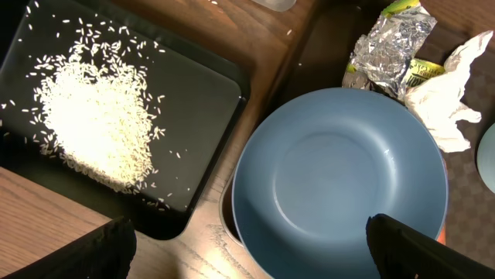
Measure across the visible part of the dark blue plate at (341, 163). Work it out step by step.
Physical span ≈ 19.7 cm
Opposite edges: (234, 183), (446, 183)
Span in pixels = 446 − 234 = 212 px
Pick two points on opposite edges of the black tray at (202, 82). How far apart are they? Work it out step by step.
Physical span ≈ 19.8 cm
Opposite edges: (57, 191), (139, 19)
Span in pixels = √((139 − 57)² + (191 − 19)²) = 191 px
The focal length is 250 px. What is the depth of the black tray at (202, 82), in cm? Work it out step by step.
Depth = focal length × physical span ÷ span in pixels = 250 × 19.8 ÷ 191 = 25.9 cm
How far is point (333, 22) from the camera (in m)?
0.269
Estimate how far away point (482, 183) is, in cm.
28.2
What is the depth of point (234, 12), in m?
0.269
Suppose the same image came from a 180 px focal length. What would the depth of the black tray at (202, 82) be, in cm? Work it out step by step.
Depth = focal length × physical span ÷ span in pixels = 180 × 19.8 ÷ 191 = 18.7 cm
